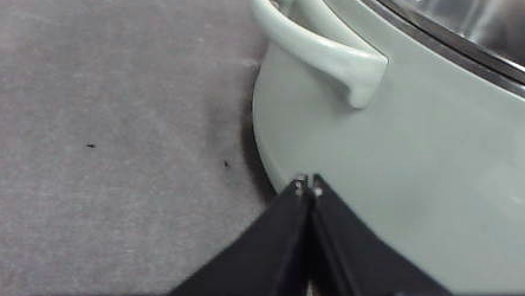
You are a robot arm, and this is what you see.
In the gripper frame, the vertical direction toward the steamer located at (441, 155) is down.
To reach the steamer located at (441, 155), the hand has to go right.
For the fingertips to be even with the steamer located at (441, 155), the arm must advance 6.9 cm.
